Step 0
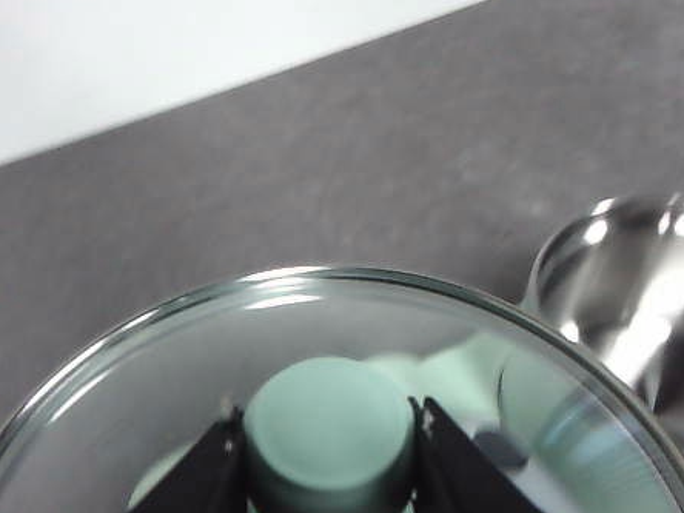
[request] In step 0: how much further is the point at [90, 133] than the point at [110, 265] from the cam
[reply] 10.3 cm
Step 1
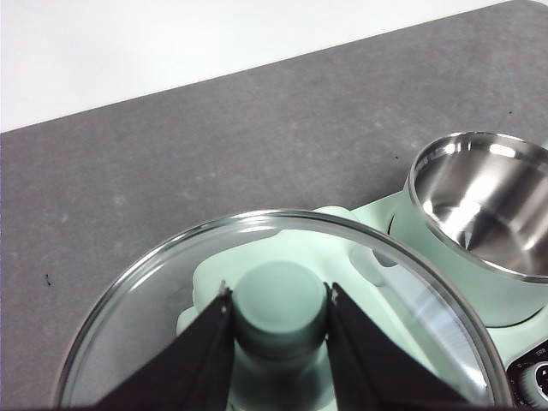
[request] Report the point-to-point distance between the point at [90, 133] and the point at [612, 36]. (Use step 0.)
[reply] 52.1 cm
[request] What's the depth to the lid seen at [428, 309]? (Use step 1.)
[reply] 16.7 cm
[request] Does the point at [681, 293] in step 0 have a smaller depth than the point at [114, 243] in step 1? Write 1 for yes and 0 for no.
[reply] 1
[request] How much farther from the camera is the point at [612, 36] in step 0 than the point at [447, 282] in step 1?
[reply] 55.7 cm
